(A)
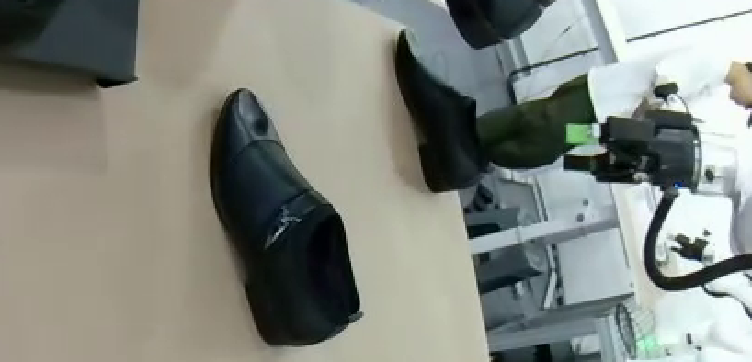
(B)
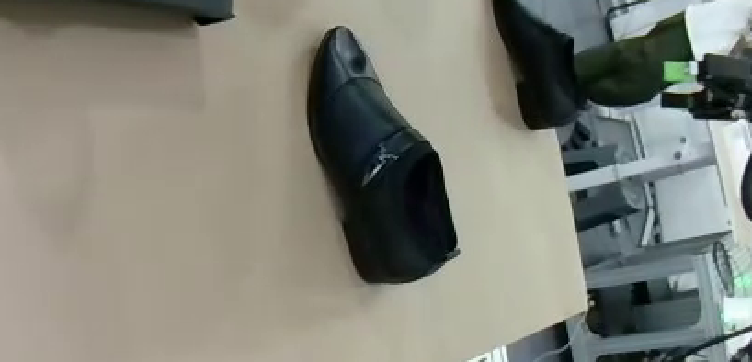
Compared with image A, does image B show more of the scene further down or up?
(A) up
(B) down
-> (B) down
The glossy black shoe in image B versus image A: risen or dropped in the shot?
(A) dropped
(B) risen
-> (B) risen
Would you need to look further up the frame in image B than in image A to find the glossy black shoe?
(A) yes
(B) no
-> (A) yes
